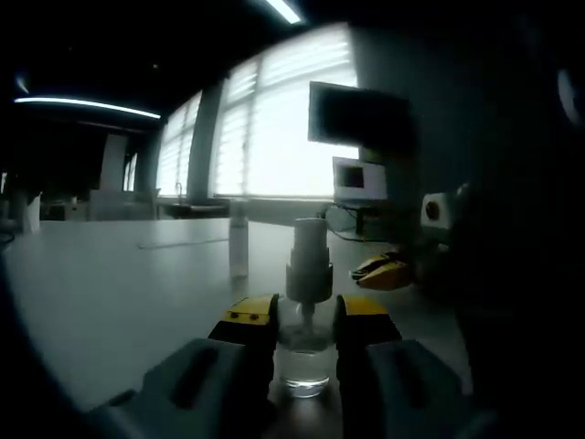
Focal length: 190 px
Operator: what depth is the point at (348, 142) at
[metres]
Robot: around 0.920 m
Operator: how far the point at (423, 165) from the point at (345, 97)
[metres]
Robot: around 0.568 m
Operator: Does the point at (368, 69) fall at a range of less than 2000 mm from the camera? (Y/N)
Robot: Y
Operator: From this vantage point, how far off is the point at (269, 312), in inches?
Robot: around 3.4 in
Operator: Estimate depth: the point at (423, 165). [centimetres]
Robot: around 90.9 cm
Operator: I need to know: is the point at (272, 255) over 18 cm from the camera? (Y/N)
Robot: Y
